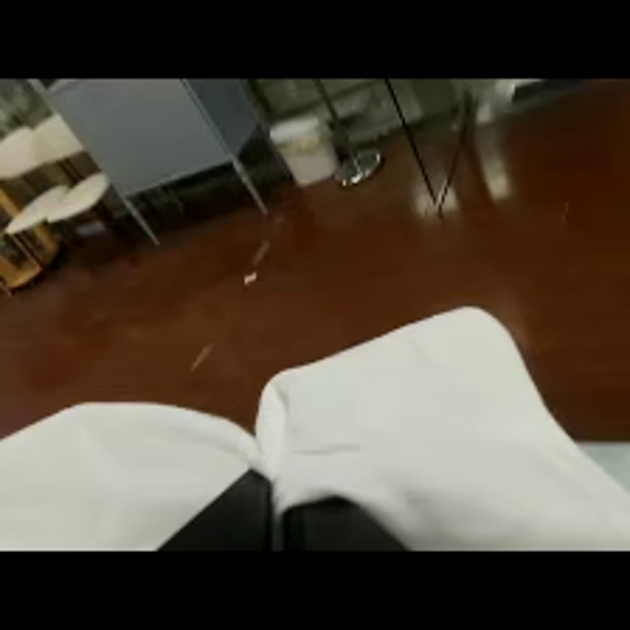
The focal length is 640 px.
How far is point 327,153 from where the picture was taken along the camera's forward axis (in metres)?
3.558

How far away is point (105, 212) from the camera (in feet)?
15.676
